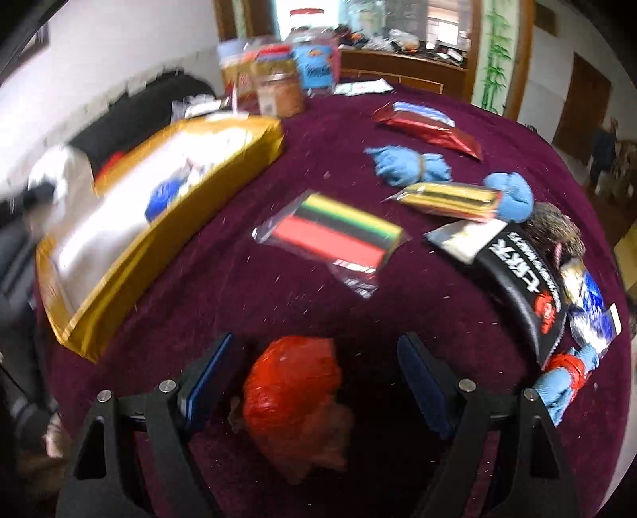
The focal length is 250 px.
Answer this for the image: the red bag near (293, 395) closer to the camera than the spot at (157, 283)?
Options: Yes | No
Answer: Yes
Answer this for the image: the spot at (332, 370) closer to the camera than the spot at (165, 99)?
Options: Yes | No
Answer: Yes
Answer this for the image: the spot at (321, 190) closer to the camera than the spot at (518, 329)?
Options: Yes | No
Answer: No
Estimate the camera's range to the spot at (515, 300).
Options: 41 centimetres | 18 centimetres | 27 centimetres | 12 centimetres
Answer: 12 centimetres
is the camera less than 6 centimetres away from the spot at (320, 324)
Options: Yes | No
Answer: No
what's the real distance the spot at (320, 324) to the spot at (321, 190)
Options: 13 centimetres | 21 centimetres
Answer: 13 centimetres
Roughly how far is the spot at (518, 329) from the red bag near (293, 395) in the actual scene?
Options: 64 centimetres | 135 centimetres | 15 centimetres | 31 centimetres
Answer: 15 centimetres
